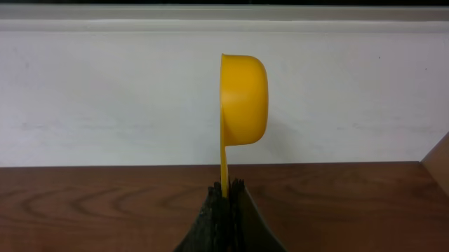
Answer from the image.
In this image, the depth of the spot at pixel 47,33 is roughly 366 mm.
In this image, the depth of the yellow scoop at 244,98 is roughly 108 mm.
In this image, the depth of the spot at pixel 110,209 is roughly 510 mm.
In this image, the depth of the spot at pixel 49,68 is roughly 405 mm.
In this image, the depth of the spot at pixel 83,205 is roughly 516 mm.
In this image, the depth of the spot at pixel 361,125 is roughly 526 mm.
